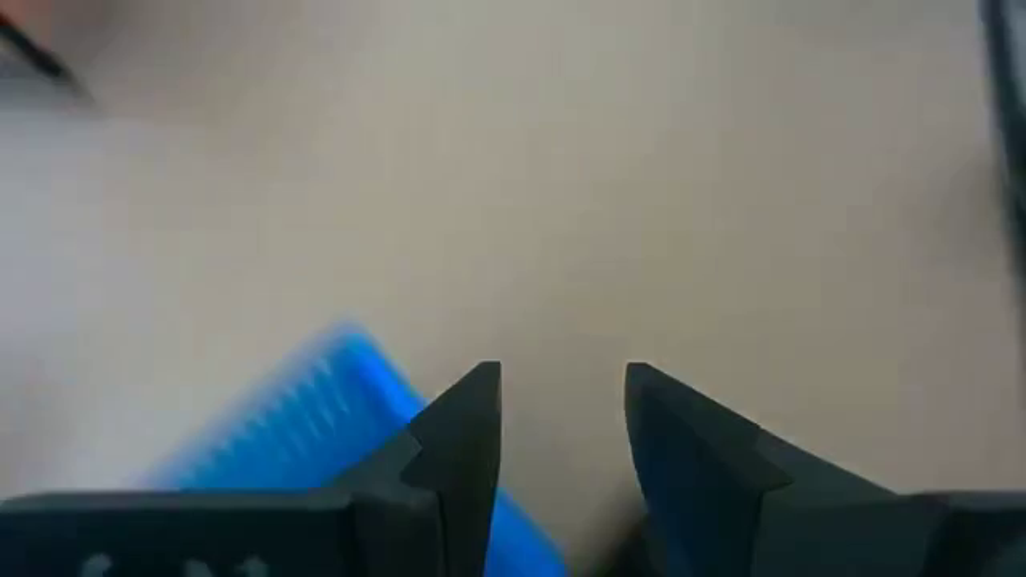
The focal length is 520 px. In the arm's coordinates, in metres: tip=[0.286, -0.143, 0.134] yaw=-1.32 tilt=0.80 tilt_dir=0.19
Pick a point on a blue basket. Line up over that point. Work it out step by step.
Blue basket: pixel (305, 455)
Where the gripper would land: (522, 468)
Offset right in the image ≈ -0.093 m
Offset up in the image ≈ 0.003 m
Image right, in the arm's axes = (cos(yaw), sin(yaw)) = (cos(-1.32), sin(-1.32)) = (0.248, -0.969)
Image up, in the arm's axes = (-sin(yaw), cos(yaw)) = (0.969, 0.248)
Move = offset right × image right + offset up × image up = -0.093 × (0.248, -0.969) + 0.003 × (0.969, 0.248) = (-0.020, 0.091) m
Goal = tip + move = (0.286, -0.143) + (-0.020, 0.091) = (0.266, -0.052) m
Length of the move = √((-0.020)² + 0.091²) = 0.093 m
Lined up before the move (within 0.02 m)? 0.093 ≥ 0.02, so no
